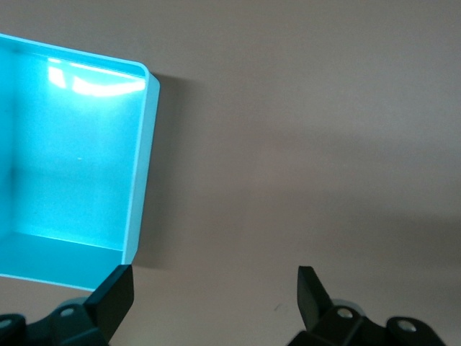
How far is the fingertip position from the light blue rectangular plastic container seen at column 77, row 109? 39.6cm
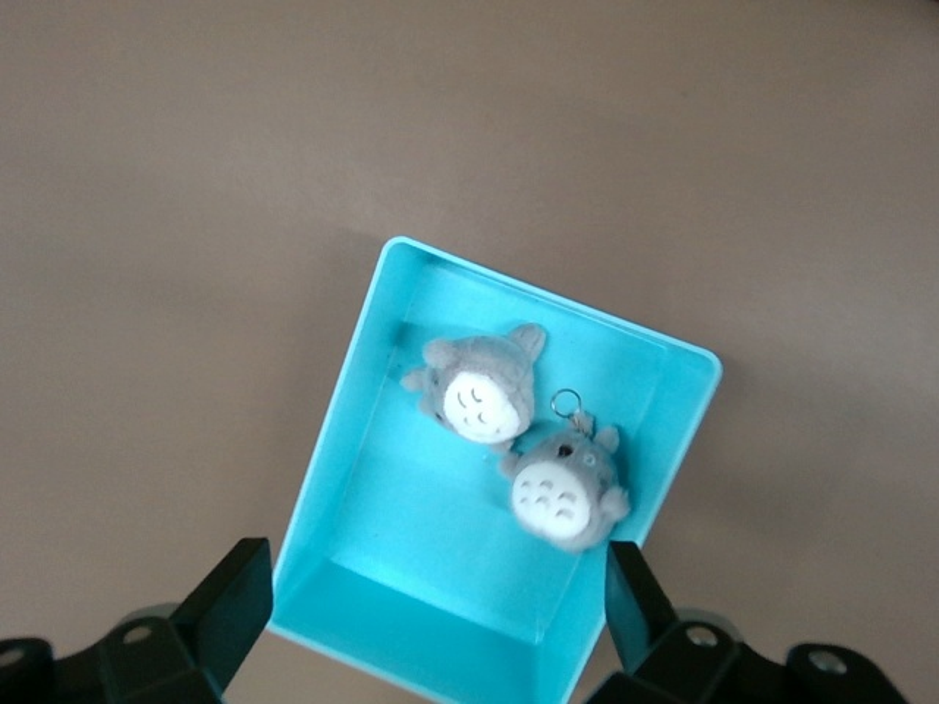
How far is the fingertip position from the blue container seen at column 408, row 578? 39.9cm
